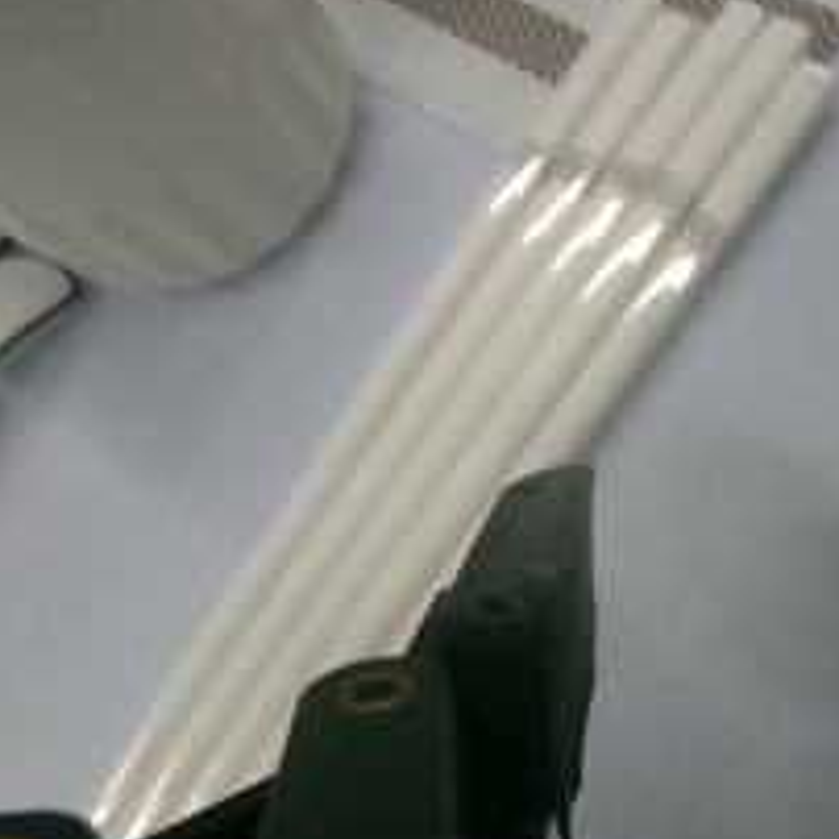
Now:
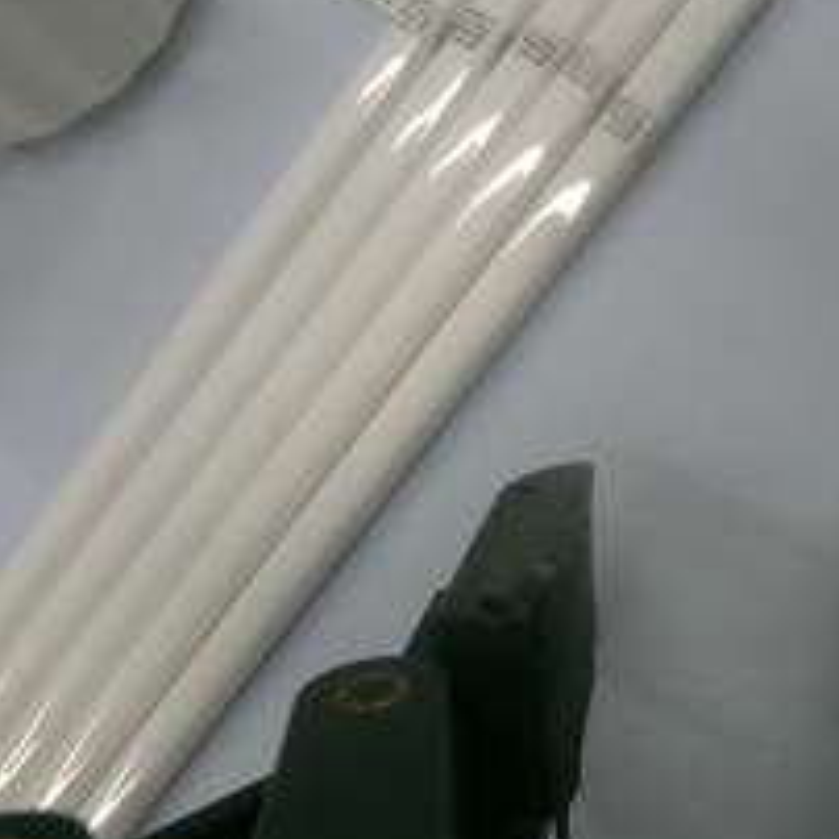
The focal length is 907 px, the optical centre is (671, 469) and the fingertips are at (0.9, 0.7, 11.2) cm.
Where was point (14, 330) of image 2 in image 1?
[210, 429]
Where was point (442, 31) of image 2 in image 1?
[548, 167]
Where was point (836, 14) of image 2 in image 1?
out of view
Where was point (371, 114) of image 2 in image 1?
[492, 238]
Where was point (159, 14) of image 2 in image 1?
[323, 170]
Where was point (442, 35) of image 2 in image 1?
[548, 171]
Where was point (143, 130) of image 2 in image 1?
[311, 262]
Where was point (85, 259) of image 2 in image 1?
[265, 370]
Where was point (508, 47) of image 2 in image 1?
[603, 177]
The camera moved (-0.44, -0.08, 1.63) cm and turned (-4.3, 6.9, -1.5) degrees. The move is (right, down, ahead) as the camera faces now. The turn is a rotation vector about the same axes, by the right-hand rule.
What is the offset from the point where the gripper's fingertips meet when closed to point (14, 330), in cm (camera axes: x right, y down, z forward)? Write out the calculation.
Match in image 1: (210, 429)
Lens distortion: small
Without the rotation = (210, 429) rotated by (4.3, -6.9, 1.5) degrees = (61, 340)
Shift in x = 61 - 14 = 47 px
Pixels from centre = 61 - 671 = -610 px
Depth = (focal length × move right - pixels from centre × move ahead) / shift = (907 × (-0.44) - (-610) × 1.63) / 47 = (-399.08 - (-994.3)) / 47 = 595.22 / 47 = 12.7 cm
Right of the camera = (x - centre x) × depth / focal length = (14 - 671) × 12.7 / 907 = -9.2 cm
Down from the camera = (y - centre y) × depth / focal length = (330 - 469) × 12.7 / 907 = -1.9 cm
From the fingertips = (right, down, depth) - fingertips = (-9.2, -1.9, 12.7) - (0.9, 0.7, 11.2) = (-10.1, -2.6, 1.5) cm
Would closing now pinch that exact spot? no
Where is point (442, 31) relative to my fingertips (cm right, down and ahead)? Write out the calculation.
Match in image 1: (548, 167)
Lens distortion: small
Without the rotation = (548, 167) rotated by (4.3, -6.9, 1.5) degrees = (438, 76)
Shift in y = 76 - 31 = 45 px
Pixels from centre = 76 - 469 = -393 px
Depth = (focal length × move down - pixels from centre × move ahead) / shift = (907 × (-0.08) - (-393) × 1.63) / 45 = (-72.56 - (-640.59)) / 45 = 568.03 / 45 = 12.6 cm
Right of the camera = (x - centre x) × depth / focal length = (442 - 671) × 12.6 / 907 = -3.2 cm
Down from the camera = (y - centre y) × depth / focal length = (31 - 469) × 12.6 / 907 = -6.1 cm
From the fingertips = (right, down, depth) - fingertips = (-3.2, -6.1, 12.6) - (0.9, 0.7, 11.2) = (-4.1, -6.8, 1.4) cm
Would closing now pinch that exact spot? no
